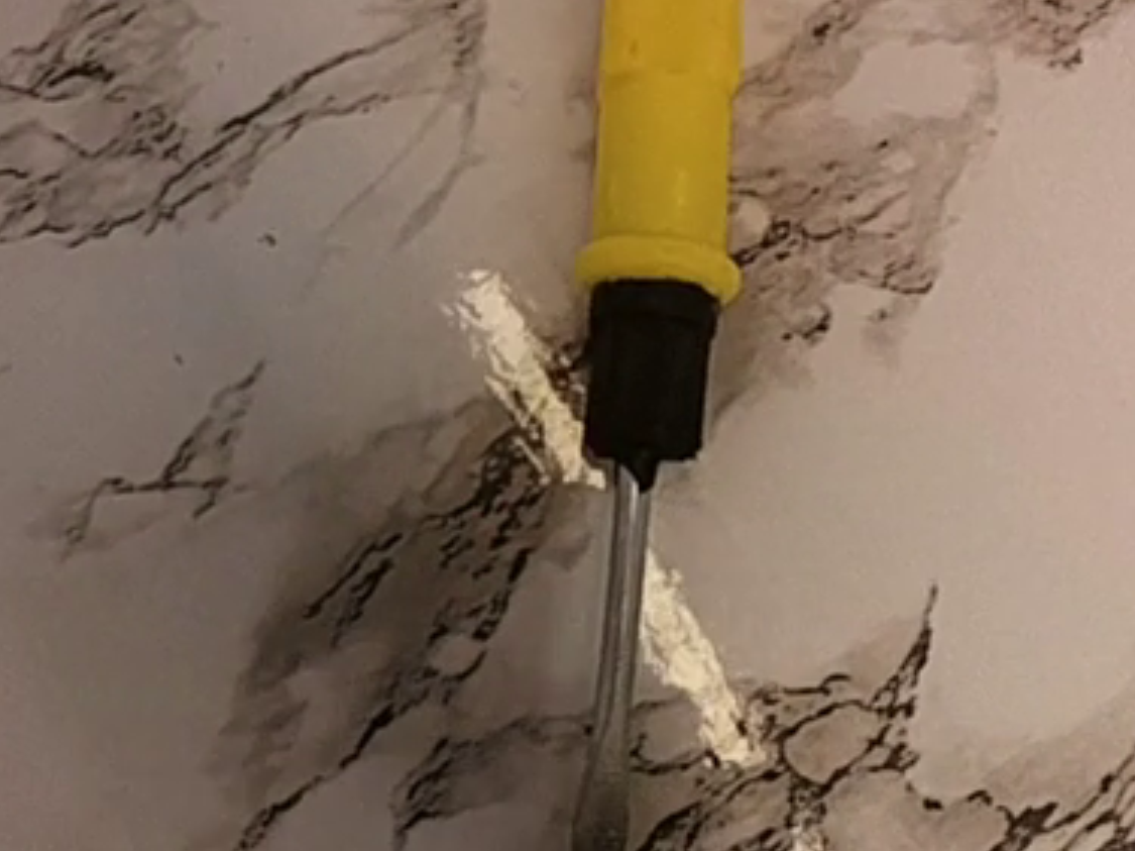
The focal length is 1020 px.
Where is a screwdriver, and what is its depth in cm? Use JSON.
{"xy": [658, 271], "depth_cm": 10.9}
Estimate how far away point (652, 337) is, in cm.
11.0
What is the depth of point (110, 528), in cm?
12.7
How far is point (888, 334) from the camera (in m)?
0.123
